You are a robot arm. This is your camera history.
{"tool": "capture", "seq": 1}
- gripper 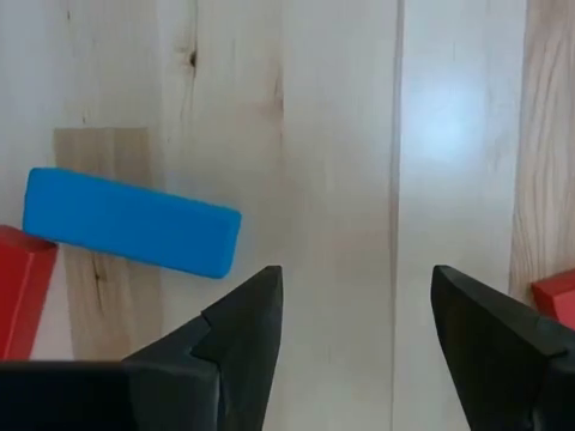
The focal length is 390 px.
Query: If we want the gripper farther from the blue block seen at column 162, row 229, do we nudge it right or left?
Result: right
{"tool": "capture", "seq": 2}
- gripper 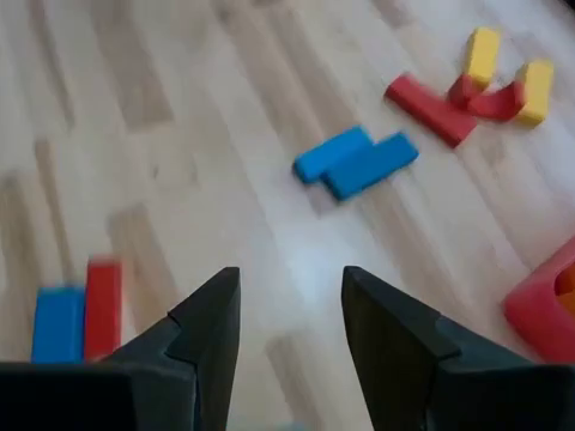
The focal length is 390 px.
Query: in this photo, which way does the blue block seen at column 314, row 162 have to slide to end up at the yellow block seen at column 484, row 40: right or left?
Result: right
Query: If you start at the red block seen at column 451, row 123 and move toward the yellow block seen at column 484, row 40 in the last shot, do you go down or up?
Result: up
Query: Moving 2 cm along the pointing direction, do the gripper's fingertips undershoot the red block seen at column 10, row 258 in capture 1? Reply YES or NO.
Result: YES
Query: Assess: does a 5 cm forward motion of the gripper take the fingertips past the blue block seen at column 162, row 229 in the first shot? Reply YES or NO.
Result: YES
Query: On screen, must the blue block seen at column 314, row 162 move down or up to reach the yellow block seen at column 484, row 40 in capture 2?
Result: up
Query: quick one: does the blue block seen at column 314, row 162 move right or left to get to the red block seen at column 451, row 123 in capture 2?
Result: right
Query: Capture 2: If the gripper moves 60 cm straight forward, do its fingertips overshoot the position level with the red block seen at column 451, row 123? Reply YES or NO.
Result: YES
